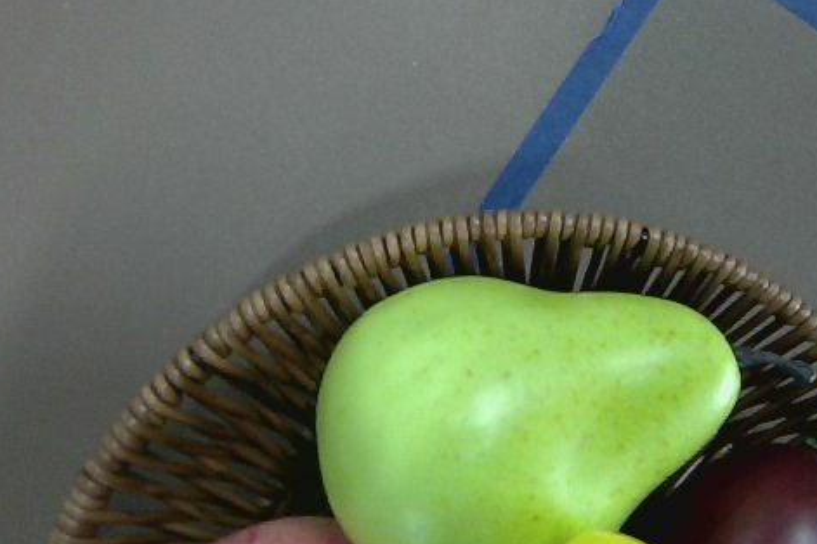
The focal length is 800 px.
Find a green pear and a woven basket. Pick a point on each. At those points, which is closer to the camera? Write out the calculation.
Green pear: pixel (500, 416), depth ~ 15.5 cm
Woven basket: pixel (210, 454), depth ~ 20.0 cm
Depths: 15.5 < 20.0
Closer: green pear
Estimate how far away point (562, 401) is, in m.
0.159
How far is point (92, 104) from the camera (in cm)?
22.3
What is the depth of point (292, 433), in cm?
21.2
